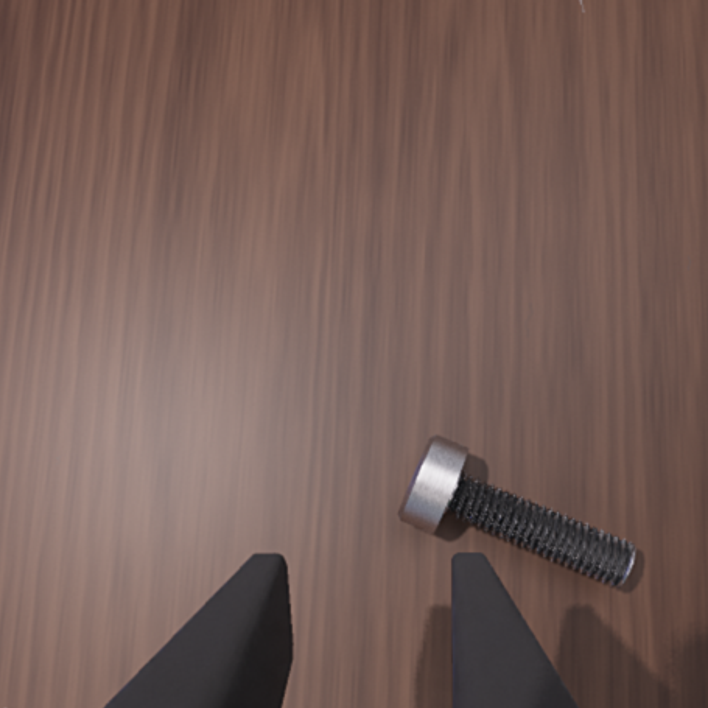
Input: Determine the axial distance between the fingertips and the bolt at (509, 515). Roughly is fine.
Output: roughly 5 cm
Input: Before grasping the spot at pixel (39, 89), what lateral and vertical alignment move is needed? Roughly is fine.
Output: left by 8 cm, up by 6 cm
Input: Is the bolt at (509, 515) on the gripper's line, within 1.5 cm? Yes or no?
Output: no
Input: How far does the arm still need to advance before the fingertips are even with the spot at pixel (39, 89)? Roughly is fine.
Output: roughly 11 cm
